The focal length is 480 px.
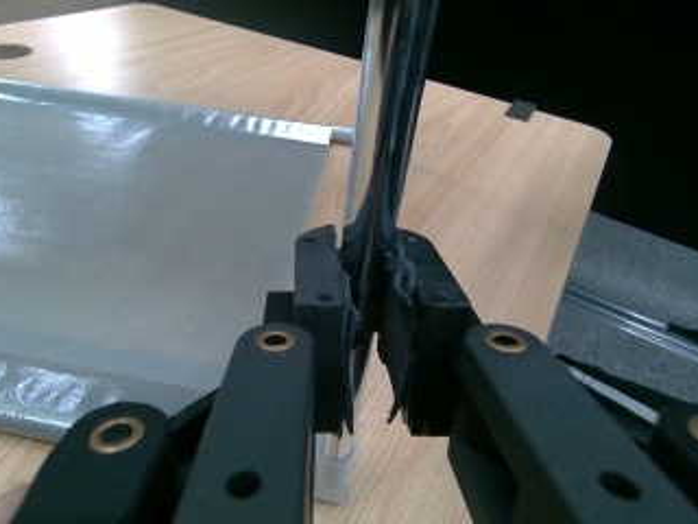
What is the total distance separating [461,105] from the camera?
45.1 centimetres

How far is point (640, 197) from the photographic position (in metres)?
1.162

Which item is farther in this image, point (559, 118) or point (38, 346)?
point (559, 118)

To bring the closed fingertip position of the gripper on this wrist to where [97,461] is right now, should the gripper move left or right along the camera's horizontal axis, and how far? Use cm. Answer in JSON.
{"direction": "left", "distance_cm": 2.9}

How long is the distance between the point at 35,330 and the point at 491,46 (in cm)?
113.2

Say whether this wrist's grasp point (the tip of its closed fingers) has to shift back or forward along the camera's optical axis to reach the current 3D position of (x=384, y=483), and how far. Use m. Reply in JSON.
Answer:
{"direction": "forward", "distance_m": 0.044}

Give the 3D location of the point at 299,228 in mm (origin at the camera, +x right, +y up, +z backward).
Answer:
(-28, 19, -264)

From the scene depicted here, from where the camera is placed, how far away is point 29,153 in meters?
0.286

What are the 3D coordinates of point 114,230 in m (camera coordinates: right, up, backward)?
(-0.124, 0.017, -0.240)

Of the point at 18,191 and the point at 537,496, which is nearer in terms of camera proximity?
the point at 537,496

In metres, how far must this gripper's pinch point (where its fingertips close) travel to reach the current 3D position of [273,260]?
0.131

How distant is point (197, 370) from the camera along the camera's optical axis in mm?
181

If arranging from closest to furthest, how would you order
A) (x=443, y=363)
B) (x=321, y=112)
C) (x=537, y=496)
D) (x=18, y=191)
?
(x=537, y=496)
(x=443, y=363)
(x=18, y=191)
(x=321, y=112)

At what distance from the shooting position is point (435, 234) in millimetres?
276

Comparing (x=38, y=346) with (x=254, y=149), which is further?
(x=254, y=149)

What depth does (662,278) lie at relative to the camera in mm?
1458

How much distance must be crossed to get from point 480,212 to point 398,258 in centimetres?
22.2

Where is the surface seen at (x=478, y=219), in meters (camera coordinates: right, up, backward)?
(0.078, 0.026, -0.296)

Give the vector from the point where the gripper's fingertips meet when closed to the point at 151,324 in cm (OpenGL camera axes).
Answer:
(-8.4, -1.9, -8.1)

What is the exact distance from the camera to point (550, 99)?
3.639 feet

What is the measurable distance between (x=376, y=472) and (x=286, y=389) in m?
0.113

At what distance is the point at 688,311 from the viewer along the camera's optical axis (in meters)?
1.349

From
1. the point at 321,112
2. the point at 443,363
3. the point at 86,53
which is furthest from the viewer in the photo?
the point at 86,53

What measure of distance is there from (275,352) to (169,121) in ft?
1.076

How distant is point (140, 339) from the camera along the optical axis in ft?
0.618

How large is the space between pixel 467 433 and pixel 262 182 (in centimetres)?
24.5

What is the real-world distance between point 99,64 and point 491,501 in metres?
0.487
